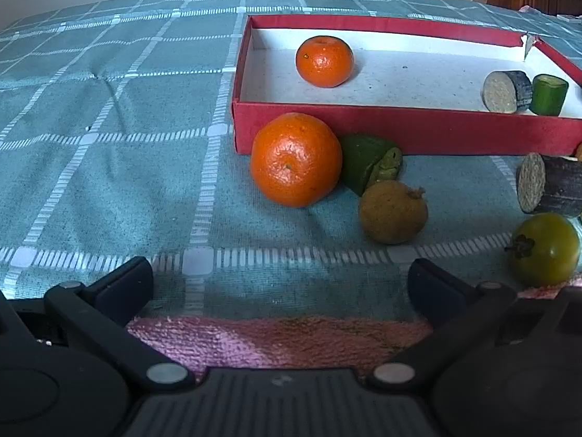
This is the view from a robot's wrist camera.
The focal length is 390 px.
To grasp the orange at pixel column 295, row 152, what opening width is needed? That'd be about 41 millimeters.
